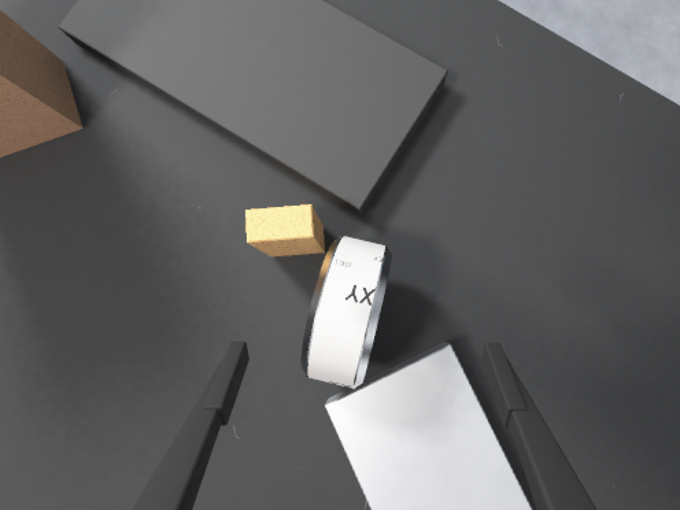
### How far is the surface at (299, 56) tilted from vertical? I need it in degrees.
90

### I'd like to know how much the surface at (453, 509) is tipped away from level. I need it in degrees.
0

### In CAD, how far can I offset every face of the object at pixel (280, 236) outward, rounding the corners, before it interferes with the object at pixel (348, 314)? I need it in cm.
1.1

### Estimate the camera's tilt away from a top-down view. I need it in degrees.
9

